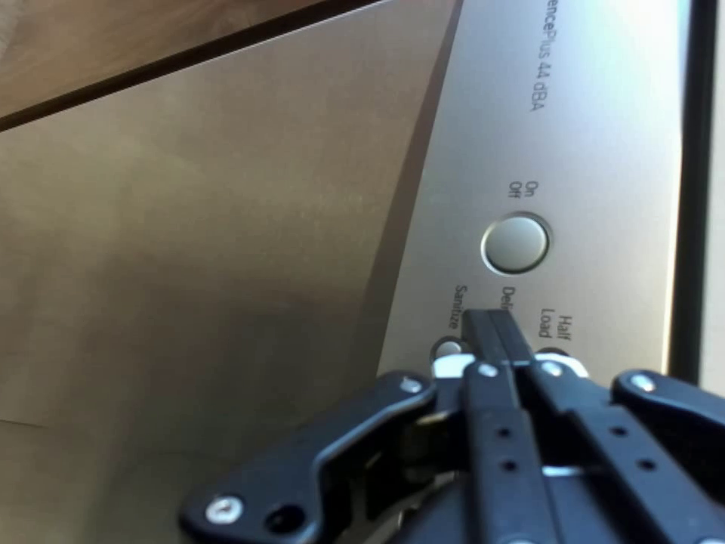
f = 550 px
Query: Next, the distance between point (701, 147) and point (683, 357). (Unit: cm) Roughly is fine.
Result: 7 centimeters
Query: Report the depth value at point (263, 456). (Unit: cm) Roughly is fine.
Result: 10 centimeters
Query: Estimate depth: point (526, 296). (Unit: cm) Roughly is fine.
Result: 18 centimeters
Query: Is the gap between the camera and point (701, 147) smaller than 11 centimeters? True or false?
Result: False
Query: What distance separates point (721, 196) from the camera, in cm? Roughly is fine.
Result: 16 centimeters
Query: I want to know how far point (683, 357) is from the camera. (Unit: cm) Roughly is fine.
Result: 15 centimeters
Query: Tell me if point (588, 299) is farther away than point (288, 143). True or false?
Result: False
